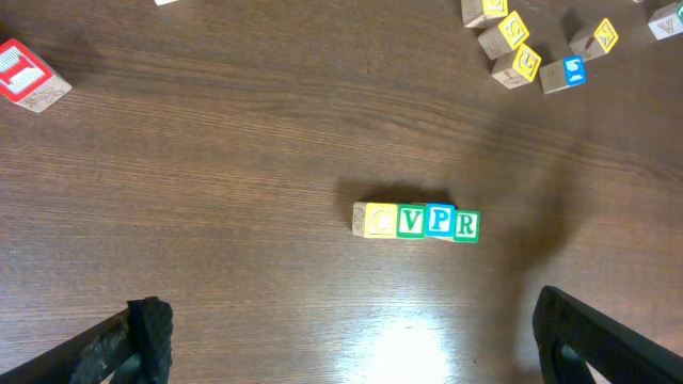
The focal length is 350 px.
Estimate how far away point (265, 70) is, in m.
0.297
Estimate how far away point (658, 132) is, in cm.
48.0
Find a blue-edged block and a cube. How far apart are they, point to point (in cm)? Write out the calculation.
Blue-edged block: pixel (440, 211), depth: about 32.2 cm
Cube: pixel (515, 68), depth: about 35.2 cm
Offset in the image plane: about 16.9 cm
Depth offset = 35.2 - 32.2 = 3.0 cm
Straight-line distance = sqrt(offset in the image plane^2 + depth offset^2) = sqrt(16.9^2 + 3.0^2) = 17.2 cm
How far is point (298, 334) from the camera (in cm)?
30.9
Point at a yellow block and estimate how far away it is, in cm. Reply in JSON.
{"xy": [513, 28], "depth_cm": 35.1}
